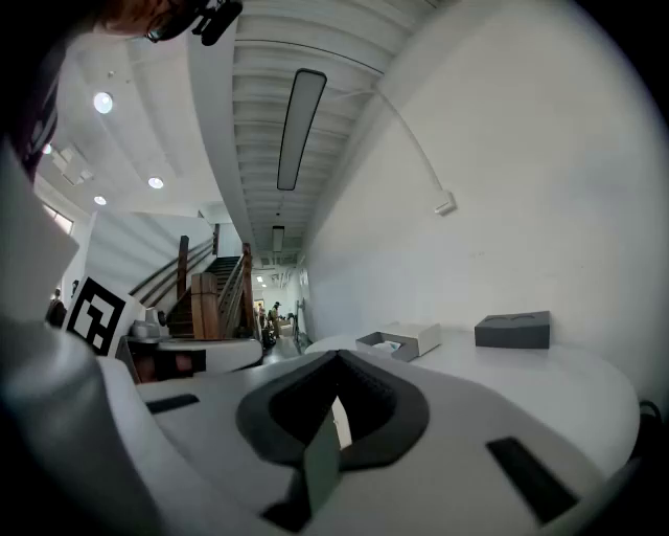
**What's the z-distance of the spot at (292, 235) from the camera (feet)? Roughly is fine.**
Approx. 11 ft

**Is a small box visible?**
Yes

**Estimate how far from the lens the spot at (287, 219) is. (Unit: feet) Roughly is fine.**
Approx. 9 ft

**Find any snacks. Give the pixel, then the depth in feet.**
I can't find the snacks in this picture.

